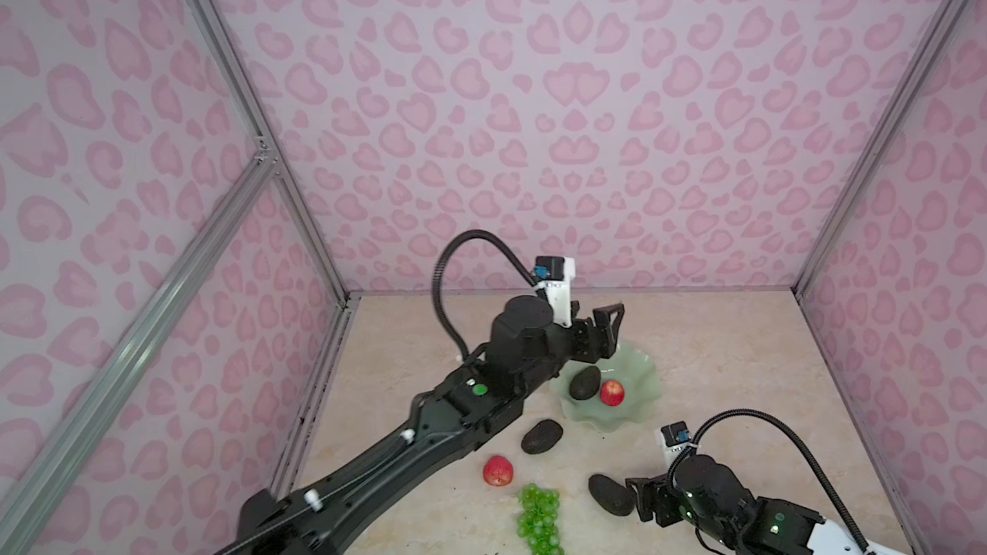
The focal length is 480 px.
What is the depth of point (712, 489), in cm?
58.4
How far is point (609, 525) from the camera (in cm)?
86.2
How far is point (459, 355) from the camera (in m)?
0.584
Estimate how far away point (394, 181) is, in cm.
103.2
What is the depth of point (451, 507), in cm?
88.5
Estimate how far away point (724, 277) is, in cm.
124.3
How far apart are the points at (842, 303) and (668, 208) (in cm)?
46.4
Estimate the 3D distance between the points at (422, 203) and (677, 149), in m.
0.557
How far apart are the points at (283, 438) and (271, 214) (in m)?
0.470
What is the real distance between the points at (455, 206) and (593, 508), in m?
0.700
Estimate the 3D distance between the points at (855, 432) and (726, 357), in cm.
29.6
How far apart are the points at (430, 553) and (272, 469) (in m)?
0.401
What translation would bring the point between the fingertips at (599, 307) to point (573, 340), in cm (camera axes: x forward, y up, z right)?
-8.7, -4.8, -4.3
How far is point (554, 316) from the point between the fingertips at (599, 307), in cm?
19.8
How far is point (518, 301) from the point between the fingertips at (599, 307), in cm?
20.2
